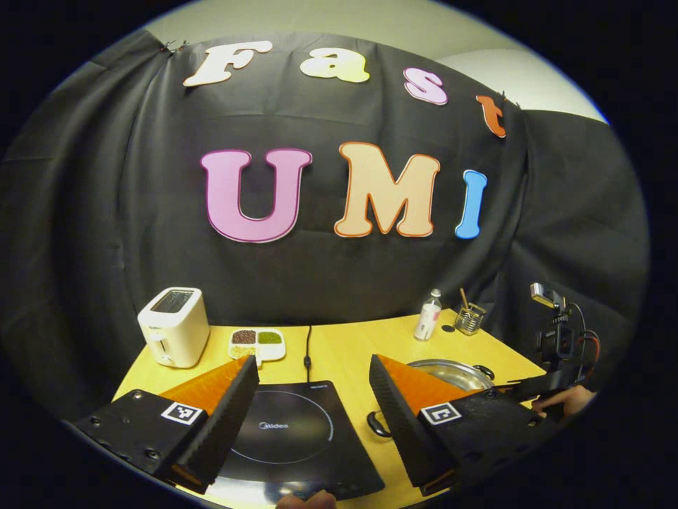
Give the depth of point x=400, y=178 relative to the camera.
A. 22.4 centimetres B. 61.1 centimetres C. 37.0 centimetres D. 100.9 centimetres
B
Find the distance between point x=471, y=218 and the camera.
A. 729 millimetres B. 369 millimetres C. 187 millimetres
A
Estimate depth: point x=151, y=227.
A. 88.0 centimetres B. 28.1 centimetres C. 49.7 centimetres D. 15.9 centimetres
C
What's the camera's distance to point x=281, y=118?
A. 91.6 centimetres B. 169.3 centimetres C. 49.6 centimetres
C
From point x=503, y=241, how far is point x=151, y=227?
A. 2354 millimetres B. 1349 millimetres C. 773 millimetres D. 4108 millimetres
B
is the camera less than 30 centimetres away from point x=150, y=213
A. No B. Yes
A
